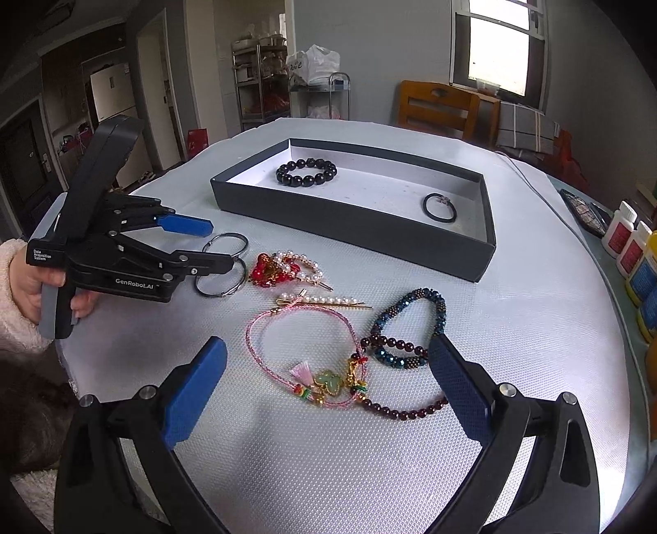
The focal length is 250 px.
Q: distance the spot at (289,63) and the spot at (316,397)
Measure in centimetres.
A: 149.5 centimetres
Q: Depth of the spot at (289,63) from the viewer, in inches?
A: 40.1 inches
